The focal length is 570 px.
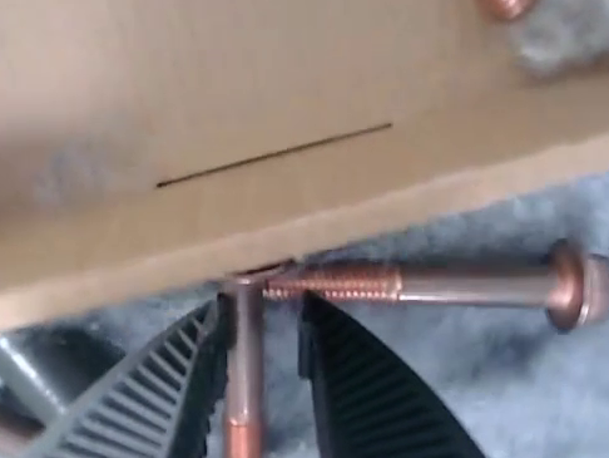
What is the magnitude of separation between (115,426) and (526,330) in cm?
9.4

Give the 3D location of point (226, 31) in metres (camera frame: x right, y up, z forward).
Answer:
(-0.015, 0.037, 0.109)

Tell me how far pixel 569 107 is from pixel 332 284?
0.188 ft

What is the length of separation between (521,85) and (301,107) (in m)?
0.044

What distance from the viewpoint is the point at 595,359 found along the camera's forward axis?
0.137 meters

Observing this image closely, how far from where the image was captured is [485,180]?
0.282ft

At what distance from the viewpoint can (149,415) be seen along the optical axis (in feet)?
0.310

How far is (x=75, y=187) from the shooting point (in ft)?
0.383

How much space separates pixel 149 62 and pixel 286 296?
57mm

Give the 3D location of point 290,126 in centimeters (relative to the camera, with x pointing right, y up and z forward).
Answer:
(-0.3, 2.1, 11.5)

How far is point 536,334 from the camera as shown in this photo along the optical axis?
13.5cm

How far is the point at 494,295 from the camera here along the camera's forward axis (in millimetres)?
126

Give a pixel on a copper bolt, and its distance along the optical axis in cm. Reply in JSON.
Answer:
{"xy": [243, 383], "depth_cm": 12.8}

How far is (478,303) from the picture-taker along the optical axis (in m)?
0.127

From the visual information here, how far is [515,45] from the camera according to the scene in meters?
0.112
